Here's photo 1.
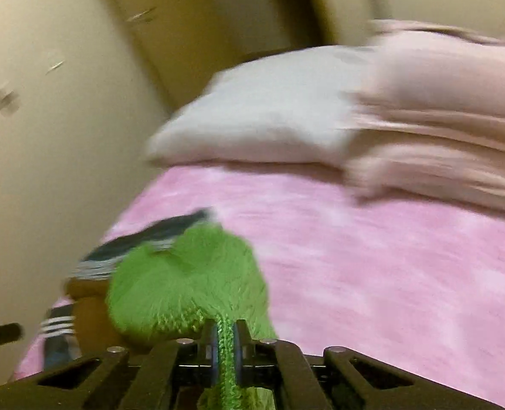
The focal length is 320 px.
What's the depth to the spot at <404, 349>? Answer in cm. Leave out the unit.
39.6
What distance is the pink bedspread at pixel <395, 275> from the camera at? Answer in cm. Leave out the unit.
49.0
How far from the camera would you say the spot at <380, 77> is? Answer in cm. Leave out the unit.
53.1
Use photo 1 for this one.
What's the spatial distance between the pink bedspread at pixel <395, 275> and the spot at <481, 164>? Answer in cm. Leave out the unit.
28.3
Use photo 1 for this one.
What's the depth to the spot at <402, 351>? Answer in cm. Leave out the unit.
39.5
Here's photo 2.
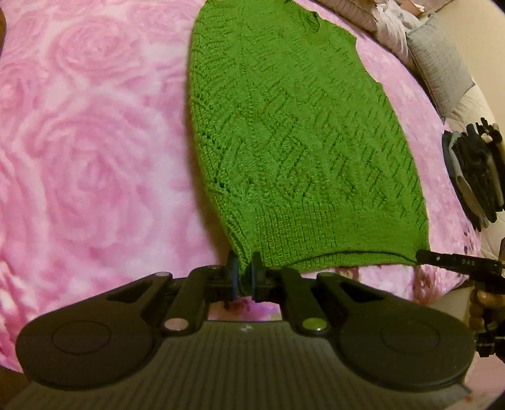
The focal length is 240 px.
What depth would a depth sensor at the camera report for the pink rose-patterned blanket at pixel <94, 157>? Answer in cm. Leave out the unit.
15.6
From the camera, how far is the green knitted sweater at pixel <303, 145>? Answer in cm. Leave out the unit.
23.7
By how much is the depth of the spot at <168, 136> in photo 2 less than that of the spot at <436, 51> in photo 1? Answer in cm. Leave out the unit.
26.3
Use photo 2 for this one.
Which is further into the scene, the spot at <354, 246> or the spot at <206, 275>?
spot at <354, 246>
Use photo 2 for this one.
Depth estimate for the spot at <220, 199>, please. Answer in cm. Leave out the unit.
15.9
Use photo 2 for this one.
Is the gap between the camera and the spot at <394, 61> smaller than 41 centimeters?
Nope.
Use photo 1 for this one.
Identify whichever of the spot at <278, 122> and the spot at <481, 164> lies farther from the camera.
spot at <278, 122>
